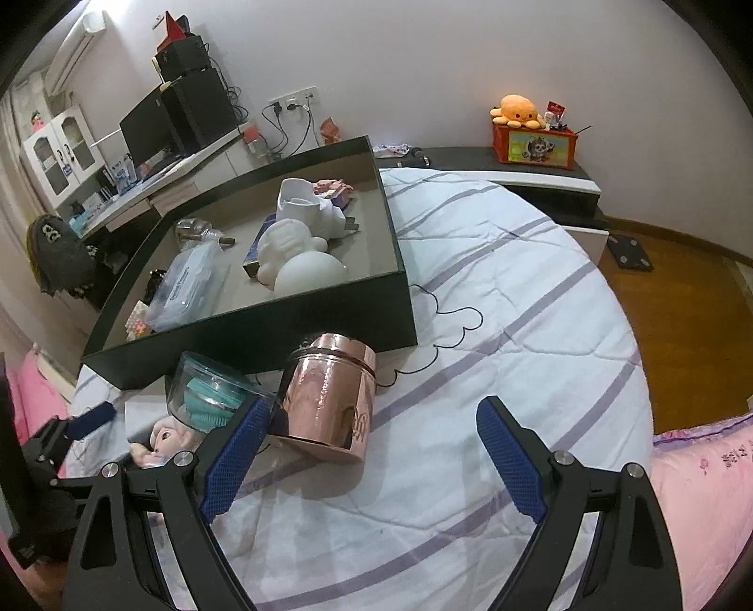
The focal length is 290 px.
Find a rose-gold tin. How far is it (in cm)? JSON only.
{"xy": [330, 400], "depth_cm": 11.1}
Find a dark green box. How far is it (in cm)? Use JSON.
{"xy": [264, 329], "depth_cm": 13.5}
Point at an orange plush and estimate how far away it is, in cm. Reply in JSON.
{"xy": [518, 108], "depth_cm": 70.4}
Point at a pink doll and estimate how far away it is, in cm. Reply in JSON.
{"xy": [165, 437], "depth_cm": 11.9}
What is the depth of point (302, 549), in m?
0.101
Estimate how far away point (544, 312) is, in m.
0.149
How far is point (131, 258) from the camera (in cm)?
132.5
